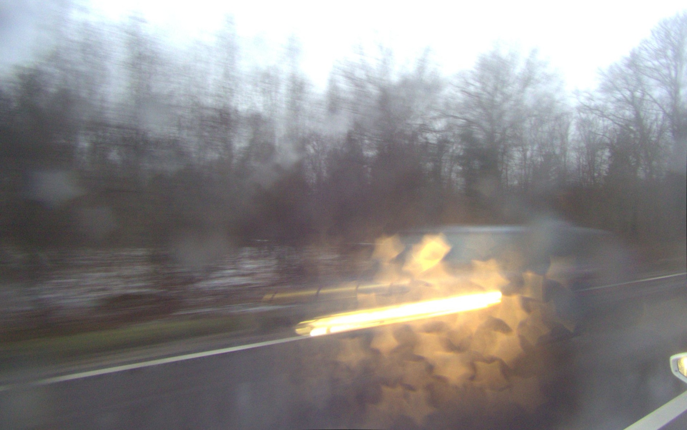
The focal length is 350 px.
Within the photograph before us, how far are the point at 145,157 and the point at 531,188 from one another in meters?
16.8

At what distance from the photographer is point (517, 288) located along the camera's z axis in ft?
12.2

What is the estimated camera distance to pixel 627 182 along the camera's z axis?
26.4m

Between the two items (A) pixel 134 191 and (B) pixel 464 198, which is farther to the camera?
(B) pixel 464 198

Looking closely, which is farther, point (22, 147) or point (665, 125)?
point (665, 125)

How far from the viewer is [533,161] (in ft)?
58.8

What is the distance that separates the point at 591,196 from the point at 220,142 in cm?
2209

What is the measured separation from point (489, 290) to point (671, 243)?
30.6 metres

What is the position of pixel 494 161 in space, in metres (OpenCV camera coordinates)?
(8.31, -3.01, 19.70)

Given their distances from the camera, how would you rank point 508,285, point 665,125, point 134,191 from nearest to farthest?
point 508,285 → point 134,191 → point 665,125

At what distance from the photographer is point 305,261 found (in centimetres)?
1217

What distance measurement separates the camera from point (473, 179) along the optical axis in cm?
1994

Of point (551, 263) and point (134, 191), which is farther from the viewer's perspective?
point (134, 191)

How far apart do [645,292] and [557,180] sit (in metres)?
19.8

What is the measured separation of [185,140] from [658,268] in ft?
52.4

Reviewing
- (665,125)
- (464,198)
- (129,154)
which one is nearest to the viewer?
(129,154)

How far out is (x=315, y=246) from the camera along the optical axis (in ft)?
40.2

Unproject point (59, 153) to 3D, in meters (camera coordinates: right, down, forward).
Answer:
(-6.90, -1.47, 8.47)

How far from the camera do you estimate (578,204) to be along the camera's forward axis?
21761mm

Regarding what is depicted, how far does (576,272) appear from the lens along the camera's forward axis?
4.00m

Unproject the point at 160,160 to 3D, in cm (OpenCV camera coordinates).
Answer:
(-492, -146, 932)

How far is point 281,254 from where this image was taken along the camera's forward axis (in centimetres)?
1191

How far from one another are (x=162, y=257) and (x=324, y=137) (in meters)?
6.95
